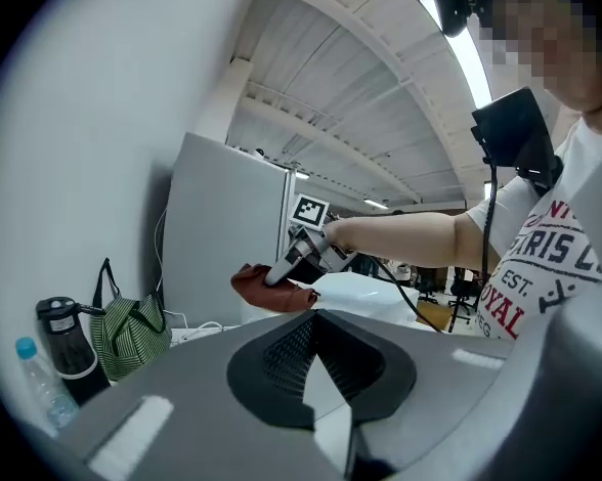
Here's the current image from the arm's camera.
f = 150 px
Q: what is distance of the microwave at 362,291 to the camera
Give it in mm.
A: 392 millimetres.
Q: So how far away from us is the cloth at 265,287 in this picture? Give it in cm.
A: 28.1 centimetres.
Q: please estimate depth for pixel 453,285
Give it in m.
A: 2.401 metres.
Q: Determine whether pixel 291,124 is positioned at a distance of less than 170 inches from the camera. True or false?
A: True.
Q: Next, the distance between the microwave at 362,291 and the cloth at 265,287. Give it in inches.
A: 10.4 inches.
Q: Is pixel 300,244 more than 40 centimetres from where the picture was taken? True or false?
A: False.
